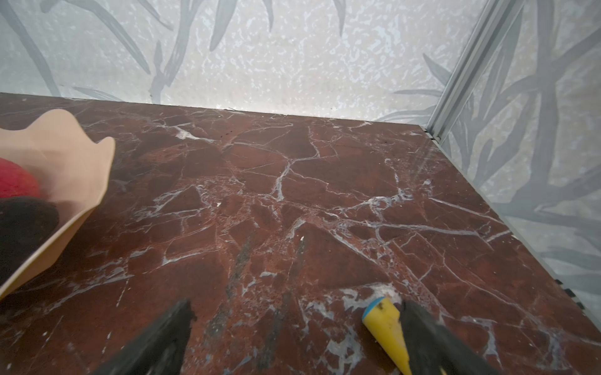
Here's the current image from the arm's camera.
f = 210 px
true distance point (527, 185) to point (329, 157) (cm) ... 28.4
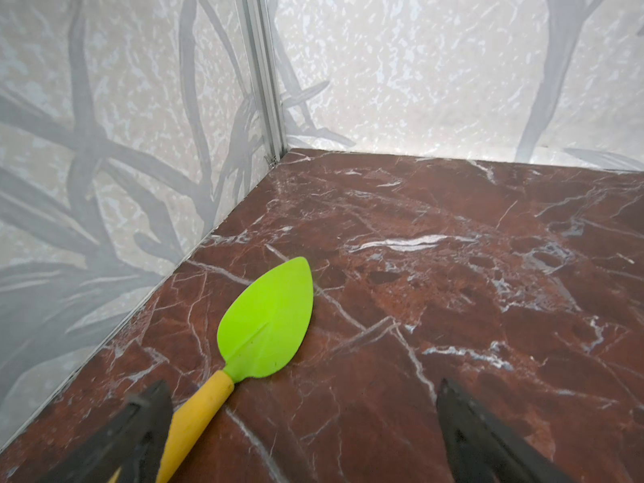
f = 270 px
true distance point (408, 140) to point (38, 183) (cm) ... 45.5
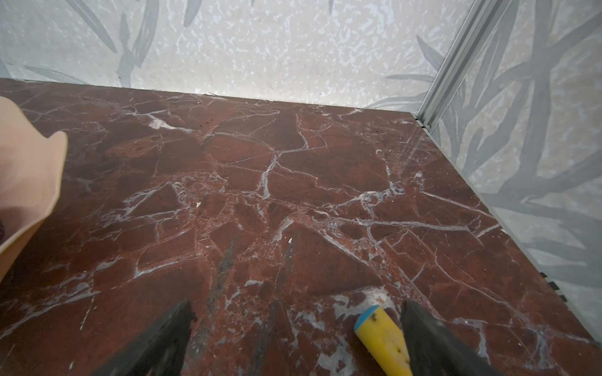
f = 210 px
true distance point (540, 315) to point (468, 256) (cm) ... 6.1
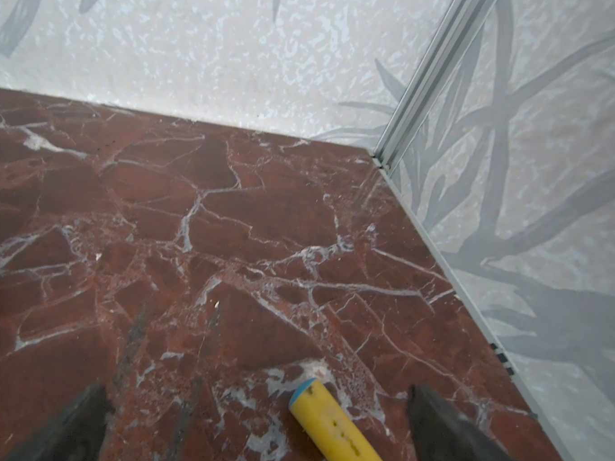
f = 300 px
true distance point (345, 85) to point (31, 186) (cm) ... 42.3
